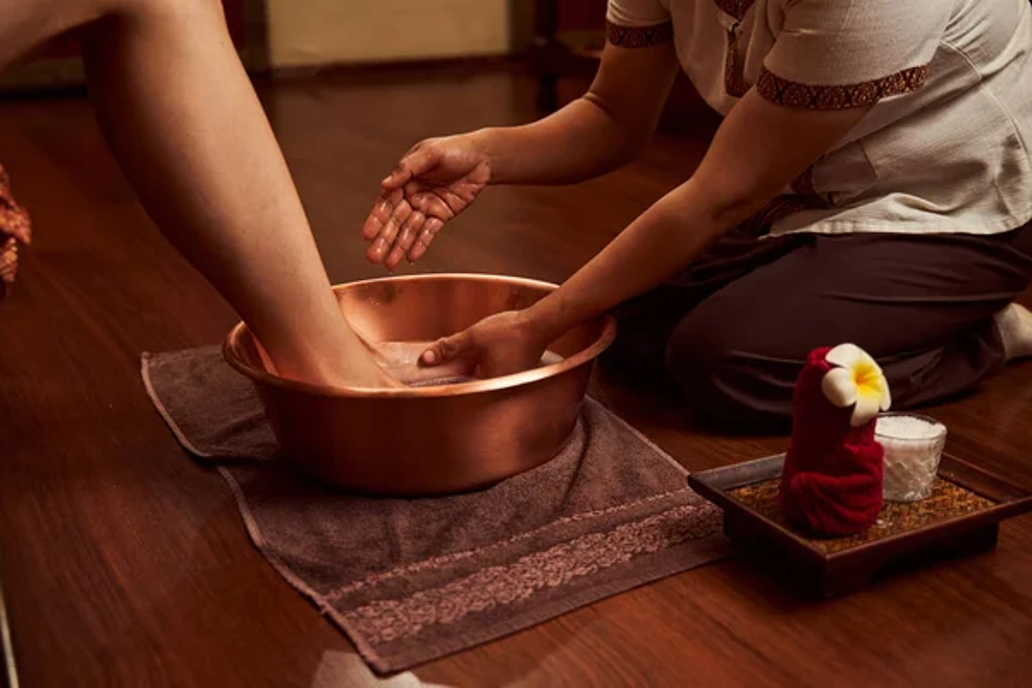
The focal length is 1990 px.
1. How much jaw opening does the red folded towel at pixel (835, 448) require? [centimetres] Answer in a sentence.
The true width of the red folded towel at pixel (835, 448) is 8.1 cm.
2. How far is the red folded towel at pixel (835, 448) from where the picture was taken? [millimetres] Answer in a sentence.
The estimated depth of the red folded towel at pixel (835, 448) from the camera is 1763 mm.
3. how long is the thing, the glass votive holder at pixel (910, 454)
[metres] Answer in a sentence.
Based on the photo, the length of the glass votive holder at pixel (910, 454) is estimated at 0.081 m.
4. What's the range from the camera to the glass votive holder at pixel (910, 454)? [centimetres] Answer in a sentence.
In this image, the depth of the glass votive holder at pixel (910, 454) is roughly 183.4 cm.
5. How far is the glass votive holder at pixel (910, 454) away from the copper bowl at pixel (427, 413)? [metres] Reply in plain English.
Straight-line distance, the glass votive holder at pixel (910, 454) to the copper bowl at pixel (427, 413): 0.452 m.
